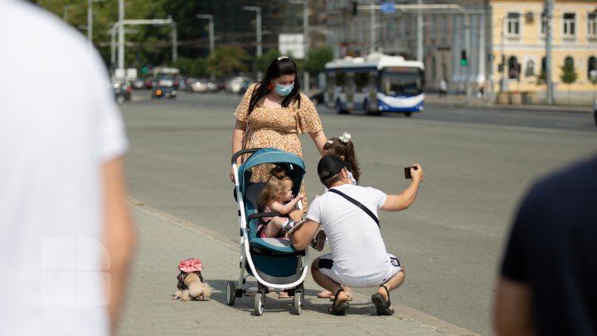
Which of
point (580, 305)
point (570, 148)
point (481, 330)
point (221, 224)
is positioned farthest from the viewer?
point (570, 148)

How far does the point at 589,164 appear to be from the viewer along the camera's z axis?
204 cm

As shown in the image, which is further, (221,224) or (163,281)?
(221,224)

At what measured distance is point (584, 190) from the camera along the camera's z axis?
198 centimetres

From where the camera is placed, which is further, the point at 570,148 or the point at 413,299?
the point at 570,148

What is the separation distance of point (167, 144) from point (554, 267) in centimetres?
2956

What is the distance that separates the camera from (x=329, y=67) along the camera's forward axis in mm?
64125

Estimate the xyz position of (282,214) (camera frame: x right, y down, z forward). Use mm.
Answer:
(-104, 298, 8023)

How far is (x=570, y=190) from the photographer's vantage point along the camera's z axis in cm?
197

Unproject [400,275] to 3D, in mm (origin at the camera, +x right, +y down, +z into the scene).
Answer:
(642, 676, 7852)

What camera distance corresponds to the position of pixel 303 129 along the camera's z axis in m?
8.94

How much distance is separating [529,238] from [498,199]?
14.7 metres

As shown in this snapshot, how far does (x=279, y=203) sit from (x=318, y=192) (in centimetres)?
963

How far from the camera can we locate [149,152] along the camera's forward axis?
28375mm

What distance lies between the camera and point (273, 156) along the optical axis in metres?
8.06

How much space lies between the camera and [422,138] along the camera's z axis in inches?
1302

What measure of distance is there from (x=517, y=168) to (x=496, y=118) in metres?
27.8

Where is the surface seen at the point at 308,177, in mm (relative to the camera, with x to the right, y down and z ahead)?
(154, 161, 20234)

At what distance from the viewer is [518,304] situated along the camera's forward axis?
2098mm

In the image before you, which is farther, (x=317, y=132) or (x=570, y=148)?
(x=570, y=148)

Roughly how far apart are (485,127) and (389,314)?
106 ft

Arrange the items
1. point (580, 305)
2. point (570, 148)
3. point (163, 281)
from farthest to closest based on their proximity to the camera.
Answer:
point (570, 148), point (163, 281), point (580, 305)

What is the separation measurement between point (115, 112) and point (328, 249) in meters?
9.73
